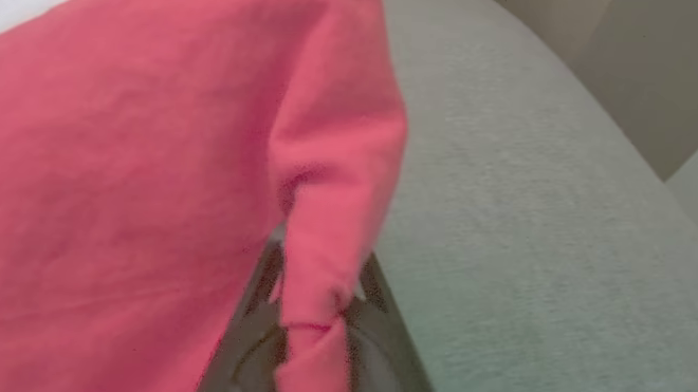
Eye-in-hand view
Determine the distance from the surface at (539, 237) to the surface at (404, 284). I need it in meters. A rough figure will do.
Answer:
0.07
quick q: the surface at (404, 284) under 0.09 metres from the cam?
Answer:
no
Which of the surface at (562, 253) and the surface at (584, 8) is at the front, depth-wise?
Answer:
surface at (562, 253)
What distance is the surface at (424, 5) from the camera at (meters)? A rough figure will do.
Answer:
0.35
